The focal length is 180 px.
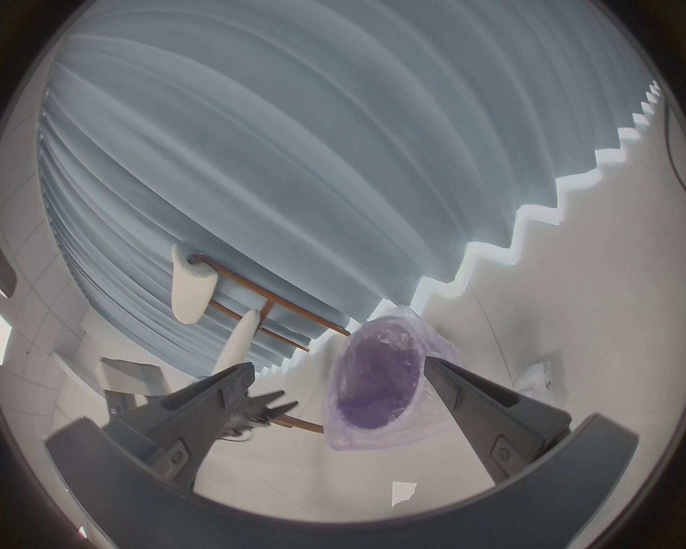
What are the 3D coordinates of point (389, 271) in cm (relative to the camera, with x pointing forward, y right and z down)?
(56.6, 14.9, -1.0)

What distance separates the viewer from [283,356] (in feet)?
3.467

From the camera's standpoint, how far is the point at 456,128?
256 mm

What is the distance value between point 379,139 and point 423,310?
1.727ft

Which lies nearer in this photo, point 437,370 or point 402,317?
point 437,370

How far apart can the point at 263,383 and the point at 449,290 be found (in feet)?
4.802

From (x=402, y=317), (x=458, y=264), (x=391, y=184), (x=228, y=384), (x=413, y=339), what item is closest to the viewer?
(x=228, y=384)

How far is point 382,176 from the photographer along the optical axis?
0.366m

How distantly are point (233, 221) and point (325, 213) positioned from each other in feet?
0.950

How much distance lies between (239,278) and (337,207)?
0.434 meters

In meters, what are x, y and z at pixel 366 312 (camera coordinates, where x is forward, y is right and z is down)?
(0.748, 0.098, 0.155)

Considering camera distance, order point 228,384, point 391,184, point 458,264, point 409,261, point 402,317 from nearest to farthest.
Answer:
point 228,384 → point 402,317 → point 391,184 → point 458,264 → point 409,261

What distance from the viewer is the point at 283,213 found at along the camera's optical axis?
41.1 cm

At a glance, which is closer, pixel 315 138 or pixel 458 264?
pixel 315 138

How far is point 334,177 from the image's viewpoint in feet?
1.236

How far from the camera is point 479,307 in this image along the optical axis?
0.439 metres

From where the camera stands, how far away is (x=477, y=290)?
0.470 meters

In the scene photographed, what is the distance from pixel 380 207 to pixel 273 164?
0.280 metres

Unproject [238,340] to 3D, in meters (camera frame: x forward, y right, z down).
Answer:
(0.499, -0.316, 0.199)

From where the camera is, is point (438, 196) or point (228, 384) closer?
point (228, 384)

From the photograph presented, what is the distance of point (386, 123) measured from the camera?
33.7 centimetres

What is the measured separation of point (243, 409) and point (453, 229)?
2.190 feet

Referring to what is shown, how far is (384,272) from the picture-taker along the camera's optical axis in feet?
1.827
